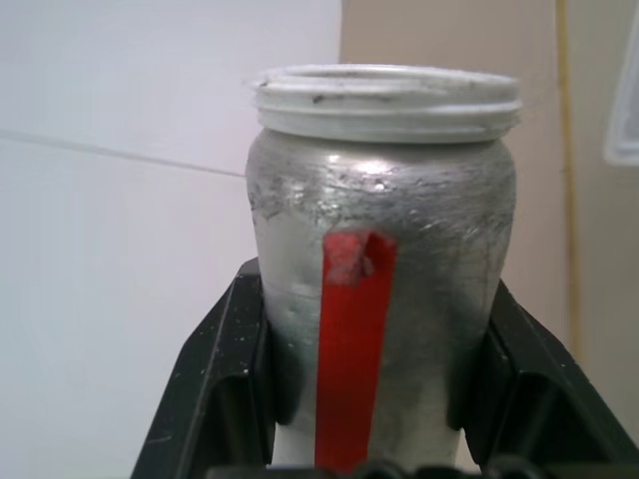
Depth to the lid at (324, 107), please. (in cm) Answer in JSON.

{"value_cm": 5.3}

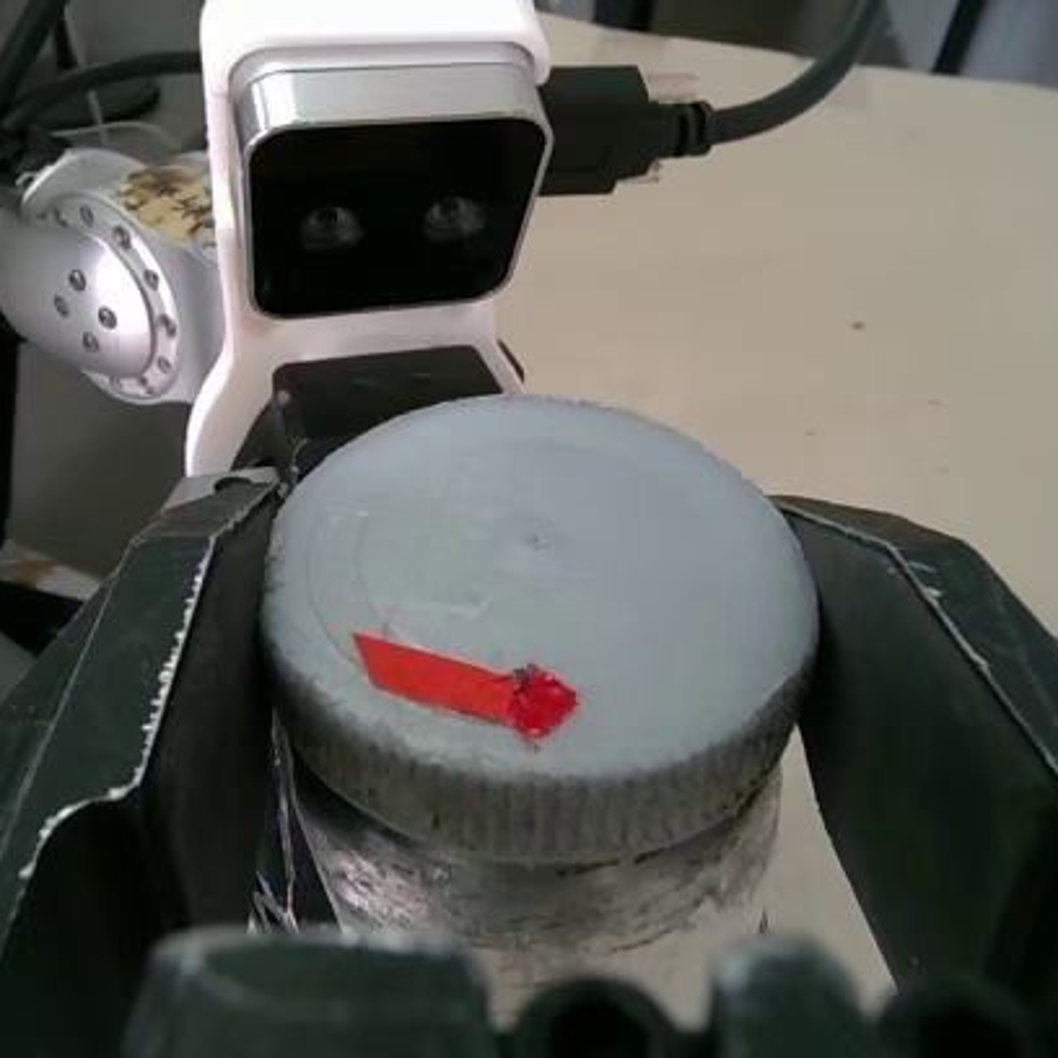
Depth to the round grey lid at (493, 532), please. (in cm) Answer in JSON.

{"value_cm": 9.1}

